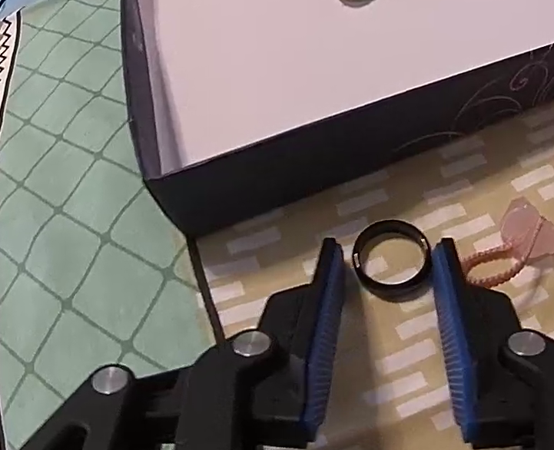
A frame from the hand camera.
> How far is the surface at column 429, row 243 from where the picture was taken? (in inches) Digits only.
5.1
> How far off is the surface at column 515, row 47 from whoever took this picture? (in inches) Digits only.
6.2
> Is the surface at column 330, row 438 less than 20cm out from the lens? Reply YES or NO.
YES
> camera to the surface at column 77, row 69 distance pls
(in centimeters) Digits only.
19.9
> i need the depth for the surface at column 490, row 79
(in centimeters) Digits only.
12.2
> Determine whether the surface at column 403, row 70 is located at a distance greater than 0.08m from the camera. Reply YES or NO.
YES
